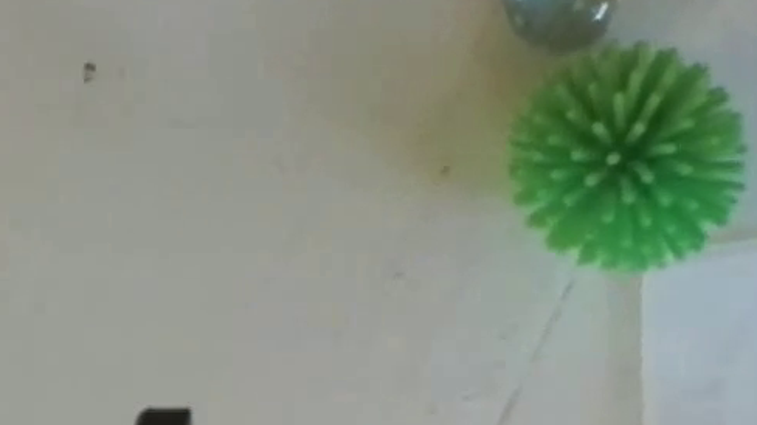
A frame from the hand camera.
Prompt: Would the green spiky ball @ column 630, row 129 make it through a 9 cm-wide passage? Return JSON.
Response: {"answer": true}

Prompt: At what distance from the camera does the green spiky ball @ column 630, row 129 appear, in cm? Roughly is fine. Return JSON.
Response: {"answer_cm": 18}

